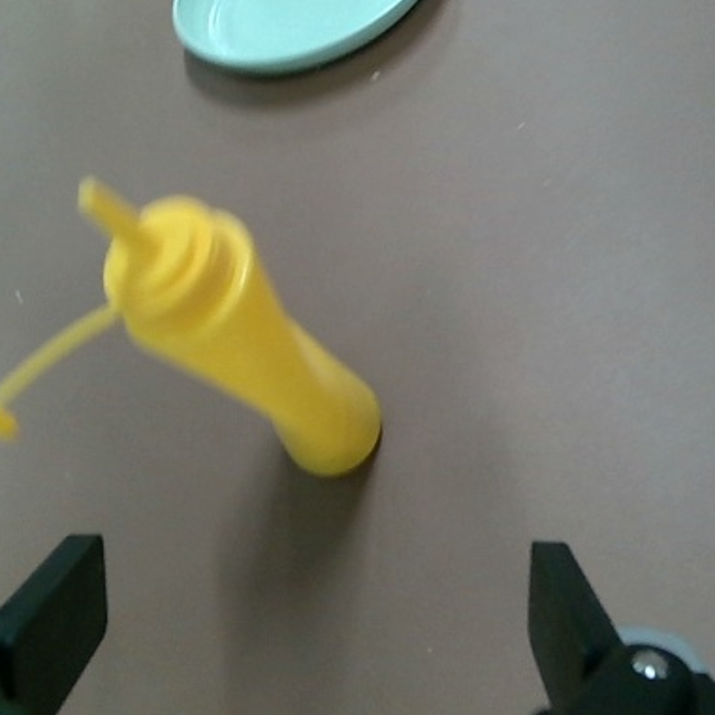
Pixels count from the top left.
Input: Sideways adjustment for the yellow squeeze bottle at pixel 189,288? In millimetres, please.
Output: left 41 millimetres
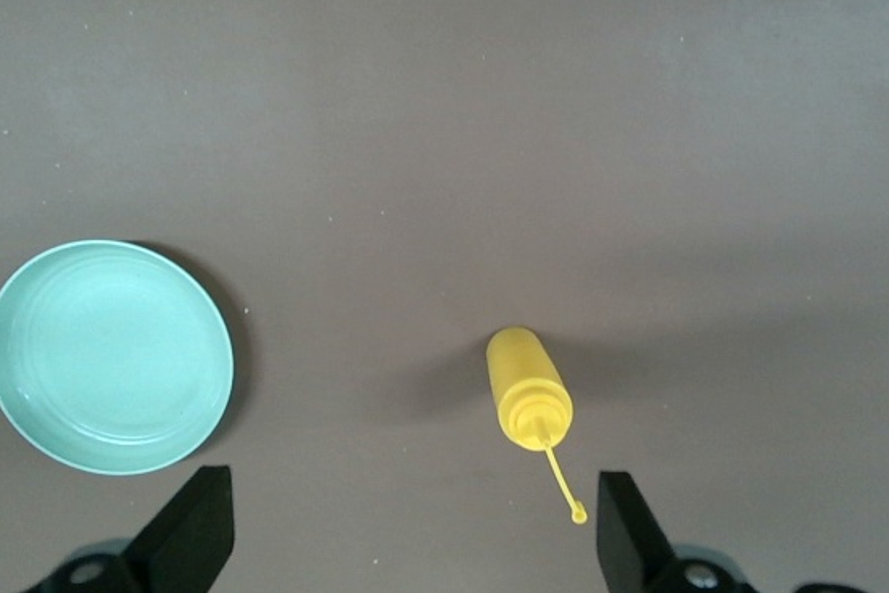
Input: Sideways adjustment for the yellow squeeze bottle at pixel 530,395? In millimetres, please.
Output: right 57 millimetres
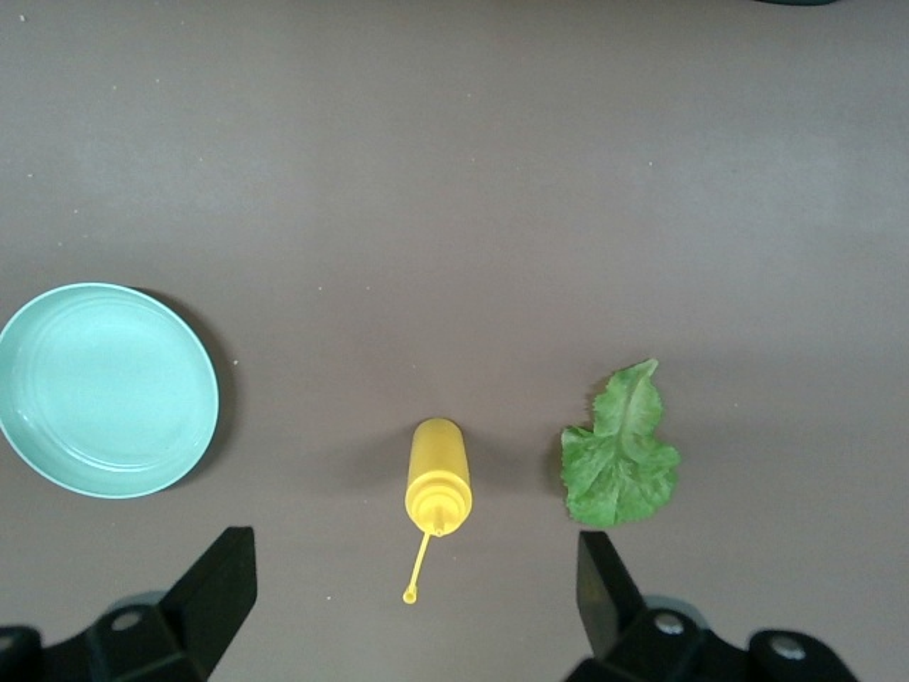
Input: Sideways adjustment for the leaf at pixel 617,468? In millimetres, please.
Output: right 168 millimetres
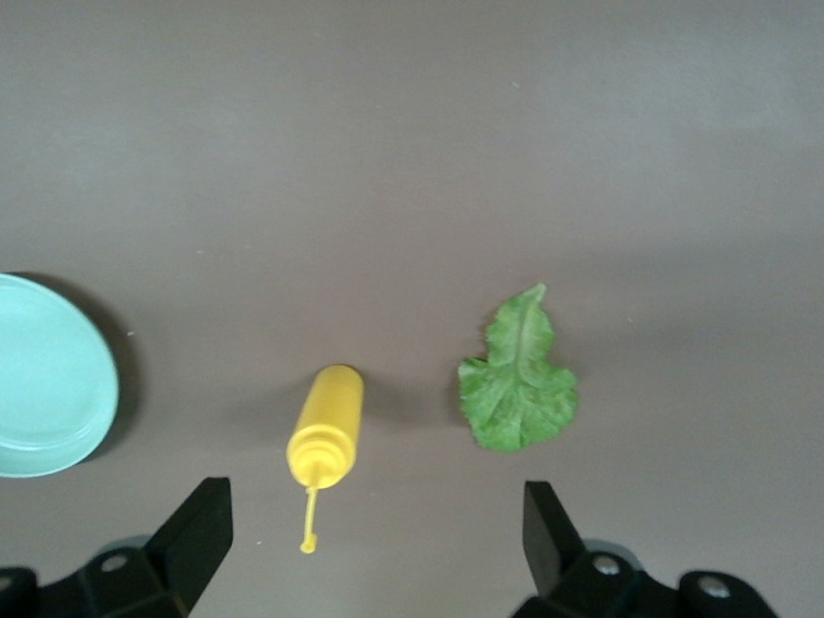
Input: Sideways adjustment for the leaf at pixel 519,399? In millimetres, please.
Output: right 117 millimetres
